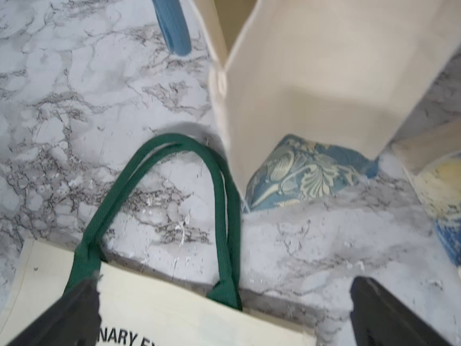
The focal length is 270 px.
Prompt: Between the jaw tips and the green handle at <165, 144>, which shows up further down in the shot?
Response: the jaw tips

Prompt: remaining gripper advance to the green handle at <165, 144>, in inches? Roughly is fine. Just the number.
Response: 10

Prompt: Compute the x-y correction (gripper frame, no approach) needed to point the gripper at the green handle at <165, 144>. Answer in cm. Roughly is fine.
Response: 7 left, 7 down

